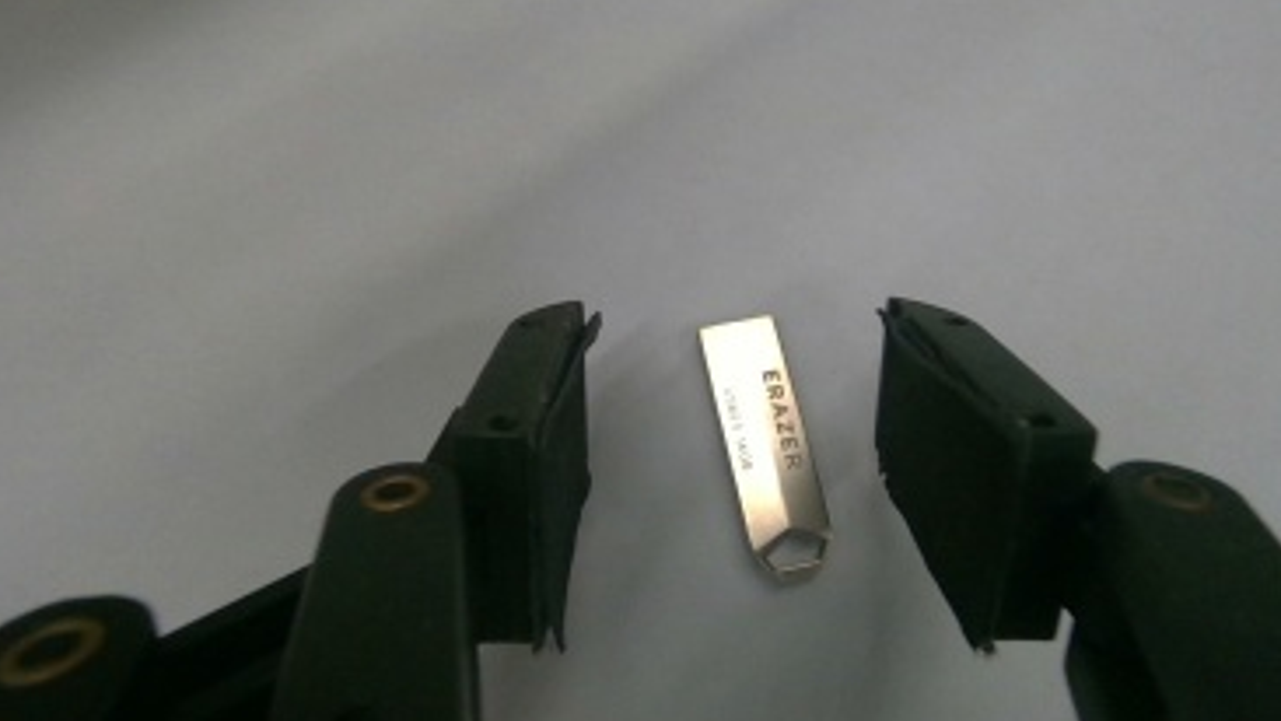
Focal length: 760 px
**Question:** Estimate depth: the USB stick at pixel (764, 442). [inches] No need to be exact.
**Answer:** about 4in

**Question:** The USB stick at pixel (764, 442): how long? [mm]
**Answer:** about 39mm

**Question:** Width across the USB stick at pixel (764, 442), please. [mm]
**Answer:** about 12mm

